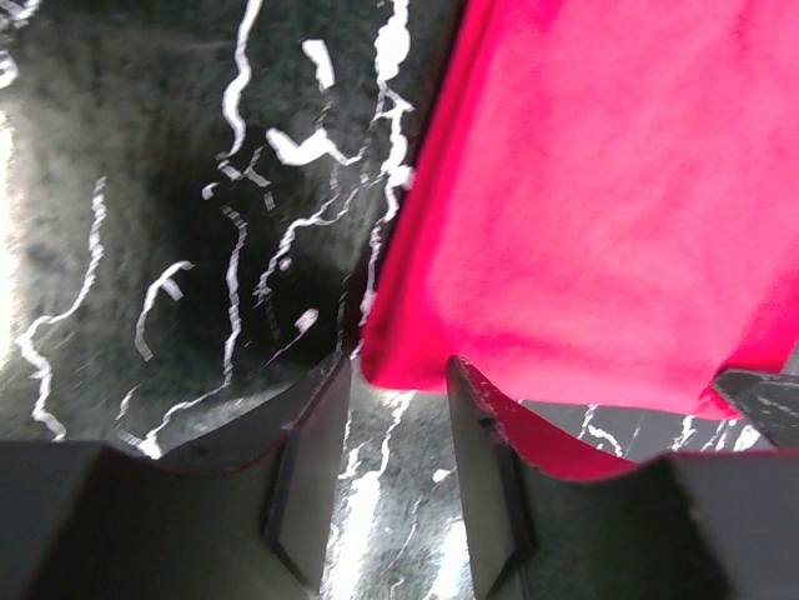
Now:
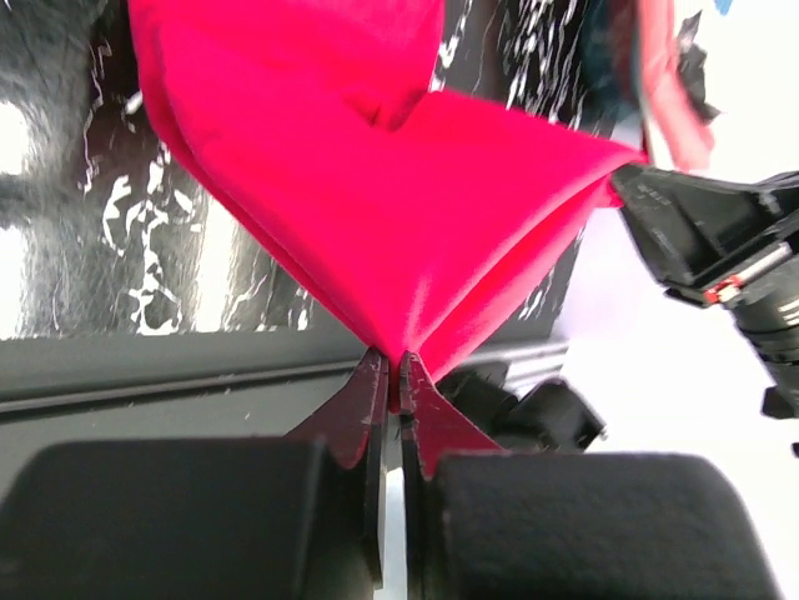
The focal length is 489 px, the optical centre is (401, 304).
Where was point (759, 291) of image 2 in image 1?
out of view
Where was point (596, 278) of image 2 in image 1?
out of view
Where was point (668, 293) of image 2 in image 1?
out of view
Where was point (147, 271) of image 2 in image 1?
out of view
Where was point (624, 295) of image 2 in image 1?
out of view
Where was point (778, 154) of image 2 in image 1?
out of view
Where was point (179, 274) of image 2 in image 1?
out of view
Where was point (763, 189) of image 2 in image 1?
out of view
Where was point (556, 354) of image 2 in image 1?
out of view
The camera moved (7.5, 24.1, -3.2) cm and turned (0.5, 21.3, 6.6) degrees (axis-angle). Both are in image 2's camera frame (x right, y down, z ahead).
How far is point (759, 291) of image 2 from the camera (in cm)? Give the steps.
In image 1: out of view, so can't triangulate
Depth by eye: about 26.7 cm
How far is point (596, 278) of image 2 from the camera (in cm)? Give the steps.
In image 1: out of view, so can't triangulate
Depth by eye: about 76.0 cm
